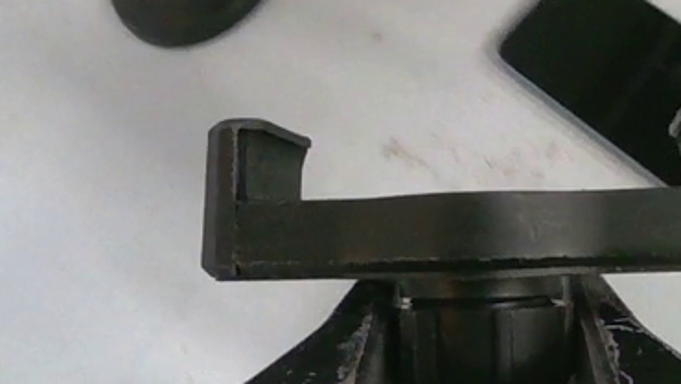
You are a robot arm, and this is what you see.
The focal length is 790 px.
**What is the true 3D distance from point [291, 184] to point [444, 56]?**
29.9 centimeters

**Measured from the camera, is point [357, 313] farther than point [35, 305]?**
no

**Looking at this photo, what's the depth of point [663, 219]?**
10.1 centimeters

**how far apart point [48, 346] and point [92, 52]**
17.8 centimeters

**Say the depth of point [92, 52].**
51.9 centimeters

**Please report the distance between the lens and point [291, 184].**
13.1 centimeters

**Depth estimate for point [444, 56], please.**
41.4 centimeters

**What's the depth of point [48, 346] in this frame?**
45.7 centimeters

